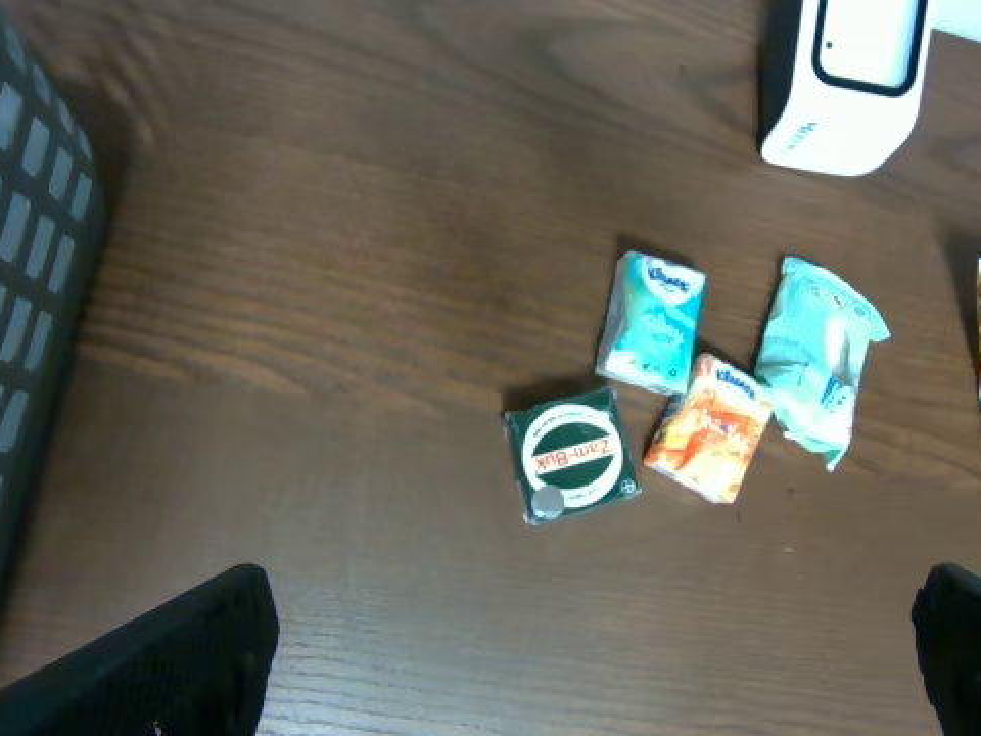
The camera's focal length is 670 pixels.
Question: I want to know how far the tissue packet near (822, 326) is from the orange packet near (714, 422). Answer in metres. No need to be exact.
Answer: It comes to 0.09 m.

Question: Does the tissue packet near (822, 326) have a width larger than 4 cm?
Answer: yes

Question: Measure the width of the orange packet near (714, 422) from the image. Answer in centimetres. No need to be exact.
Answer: The orange packet near (714, 422): about 5 cm.

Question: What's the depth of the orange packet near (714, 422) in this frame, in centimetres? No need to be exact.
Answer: About 38 cm from the camera.

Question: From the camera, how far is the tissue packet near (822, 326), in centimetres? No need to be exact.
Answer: About 40 cm.

